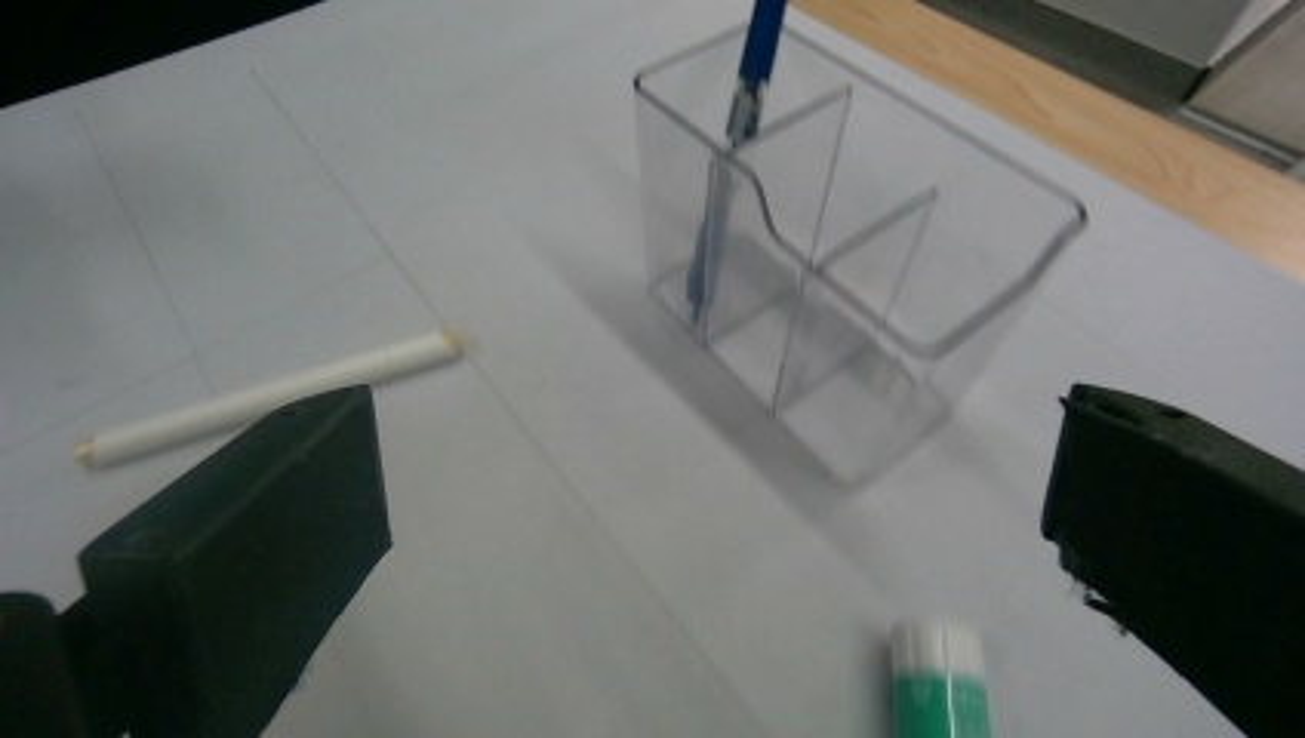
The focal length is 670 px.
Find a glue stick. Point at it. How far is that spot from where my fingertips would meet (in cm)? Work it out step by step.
Where the fingertips would meet: at (703, 419), depth ~ 11.2 cm
Glue stick: at (943, 678), depth ~ 18.1 cm
Forward = object depth - fingertip depth = 18.1 - 11.2 = 6.9 cm
Right of the fingertips ~ 7.1 cm
Down from the fingertips ~ 7.6 cm
Distance = sqrt(forward**2 + right**2 + down**2) = sqrt(6.9**2 + 7.1**2 + 7.6**2) = 12.5 cm
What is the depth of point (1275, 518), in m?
0.062
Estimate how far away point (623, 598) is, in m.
0.220
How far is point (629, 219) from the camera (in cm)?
32.2
